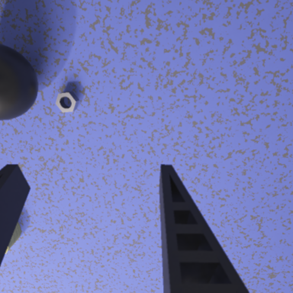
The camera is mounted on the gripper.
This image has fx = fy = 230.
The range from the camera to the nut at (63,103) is 200 mm.
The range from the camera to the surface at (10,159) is 231 mm.
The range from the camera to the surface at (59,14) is 179 mm.
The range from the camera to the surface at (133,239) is 250 mm.
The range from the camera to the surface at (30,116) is 212 mm.
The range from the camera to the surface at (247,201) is 218 mm.
